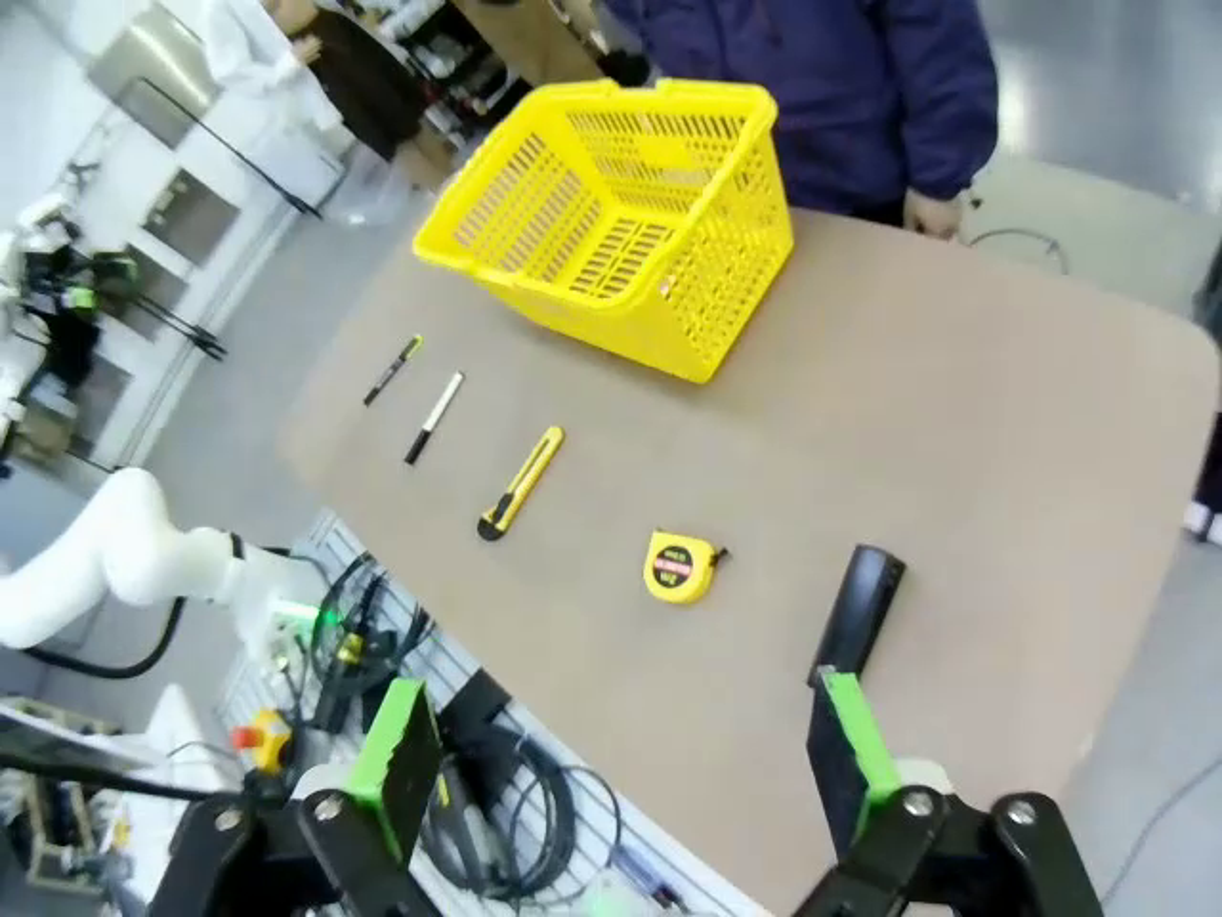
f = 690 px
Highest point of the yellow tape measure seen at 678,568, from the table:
2.4 cm
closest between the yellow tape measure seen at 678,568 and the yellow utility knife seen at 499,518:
the yellow tape measure
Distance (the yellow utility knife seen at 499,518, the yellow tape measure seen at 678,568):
23.2 cm
